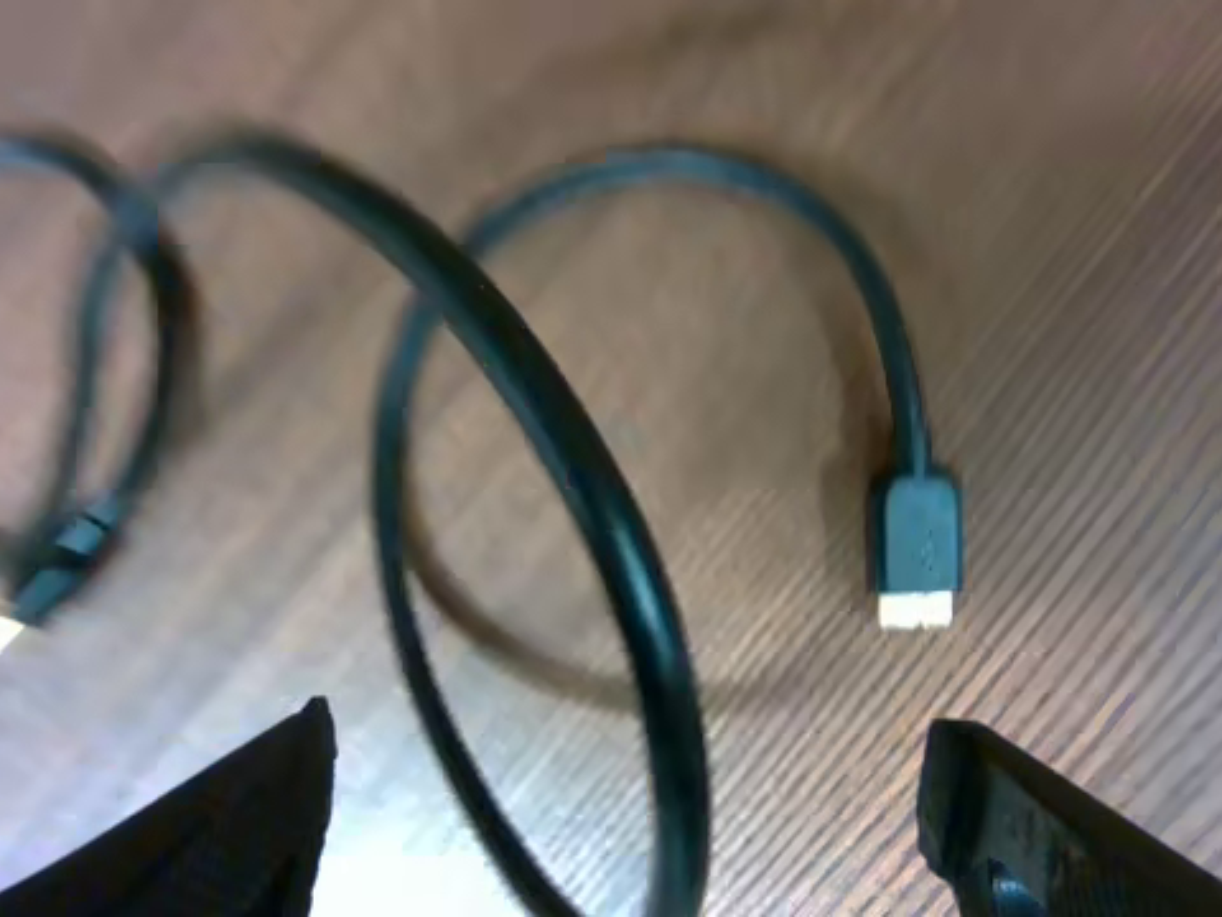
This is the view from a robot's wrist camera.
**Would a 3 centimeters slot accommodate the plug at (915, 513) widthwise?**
yes

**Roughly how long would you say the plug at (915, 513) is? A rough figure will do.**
I'd say 3 centimeters.

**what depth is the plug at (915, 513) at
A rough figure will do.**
The depth is 14 centimeters.

